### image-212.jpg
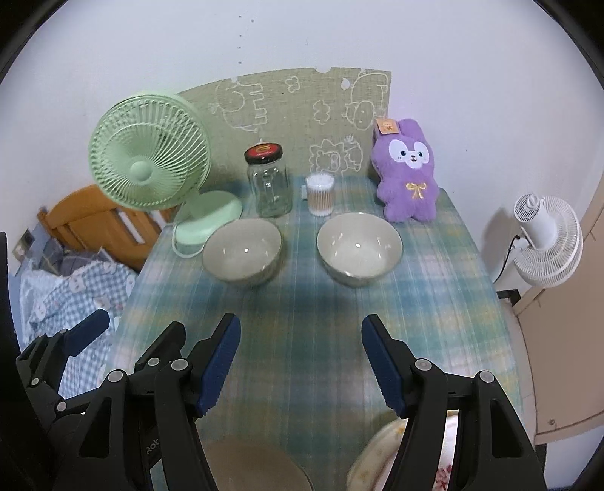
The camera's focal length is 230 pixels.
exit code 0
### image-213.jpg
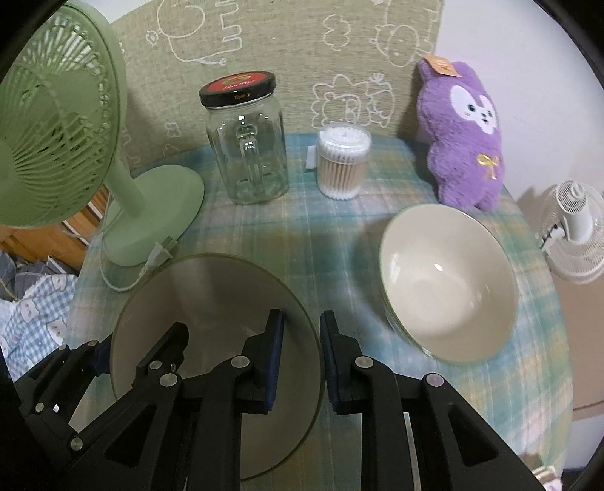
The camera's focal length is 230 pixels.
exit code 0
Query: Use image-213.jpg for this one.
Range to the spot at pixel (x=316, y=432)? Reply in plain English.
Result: The spot at pixel (x=316, y=432) is at a depth of 144 millimeters.
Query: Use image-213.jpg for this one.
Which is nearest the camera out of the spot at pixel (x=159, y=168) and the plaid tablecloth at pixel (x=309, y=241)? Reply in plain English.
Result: Out of the spot at pixel (x=159, y=168) and the plaid tablecloth at pixel (x=309, y=241), closest to the camera is the plaid tablecloth at pixel (x=309, y=241).
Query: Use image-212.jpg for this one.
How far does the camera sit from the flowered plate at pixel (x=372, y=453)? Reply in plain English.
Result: The flowered plate at pixel (x=372, y=453) has a depth from the camera of 171 millimeters.
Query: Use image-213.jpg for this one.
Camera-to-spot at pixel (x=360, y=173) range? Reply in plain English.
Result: The range from the camera to the spot at pixel (x=360, y=173) is 233 millimeters.
